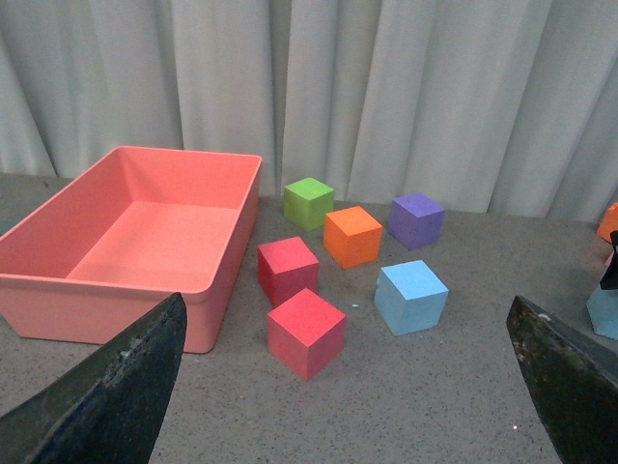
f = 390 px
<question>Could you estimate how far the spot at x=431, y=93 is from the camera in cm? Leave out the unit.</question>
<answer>61.4</answer>
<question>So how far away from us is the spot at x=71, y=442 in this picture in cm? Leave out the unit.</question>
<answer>5.9</answer>
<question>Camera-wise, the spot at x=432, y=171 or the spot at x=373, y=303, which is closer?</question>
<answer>spot at x=373, y=303</answer>
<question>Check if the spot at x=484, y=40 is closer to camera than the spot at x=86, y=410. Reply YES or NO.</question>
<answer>NO</answer>
